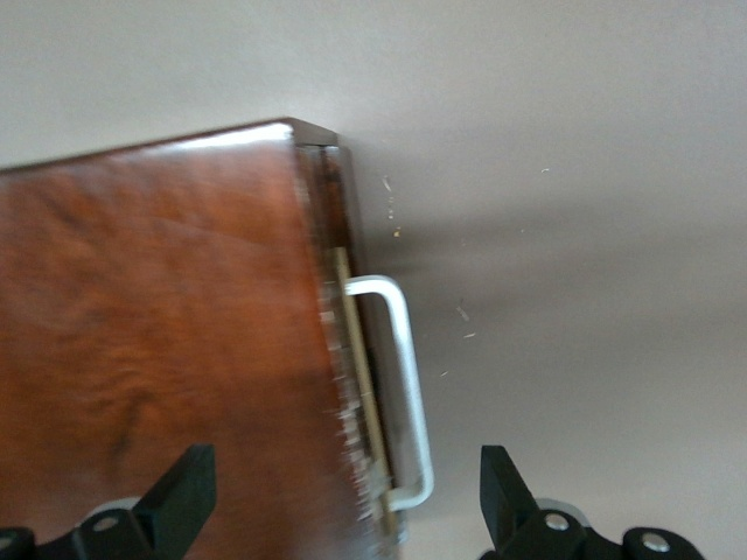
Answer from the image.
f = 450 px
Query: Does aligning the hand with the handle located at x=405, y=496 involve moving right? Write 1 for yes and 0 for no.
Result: 1
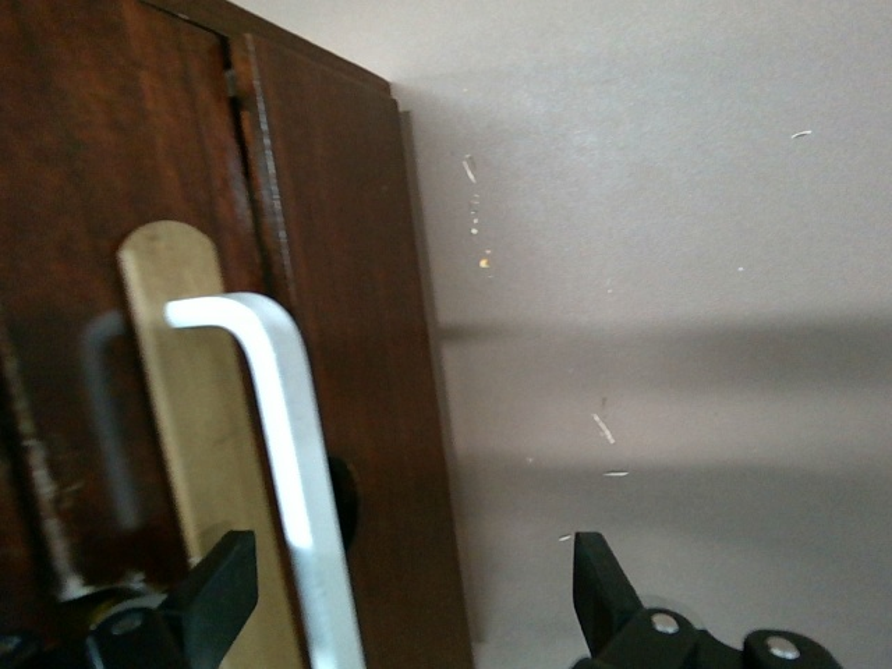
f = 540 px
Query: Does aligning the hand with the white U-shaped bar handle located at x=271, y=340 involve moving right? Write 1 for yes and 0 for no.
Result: 0
